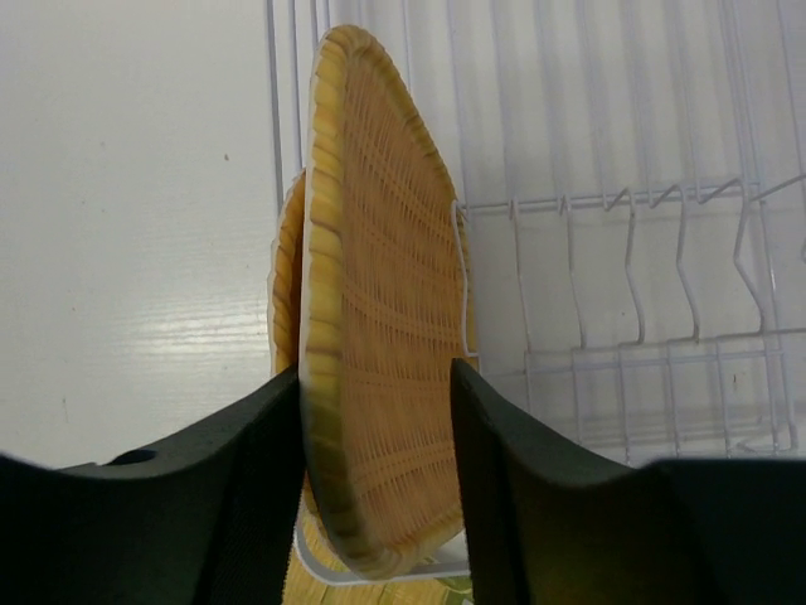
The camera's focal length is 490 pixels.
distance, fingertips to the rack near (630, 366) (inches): 9.1
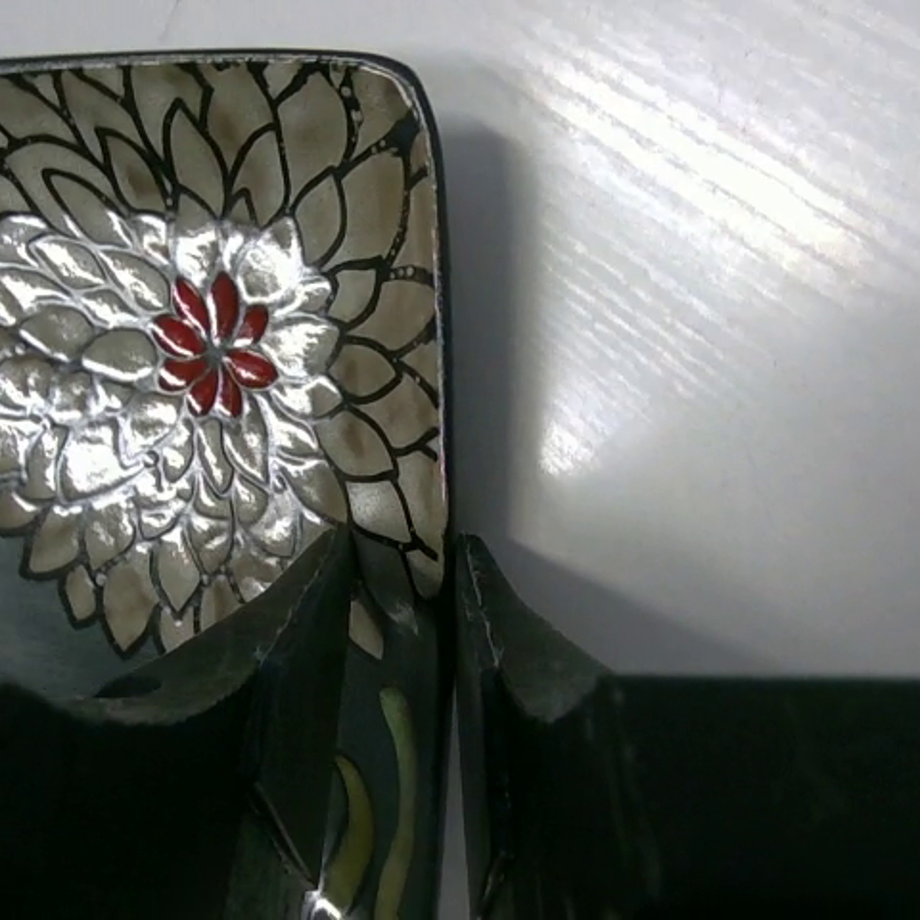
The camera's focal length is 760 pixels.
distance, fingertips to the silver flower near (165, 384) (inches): 2.3
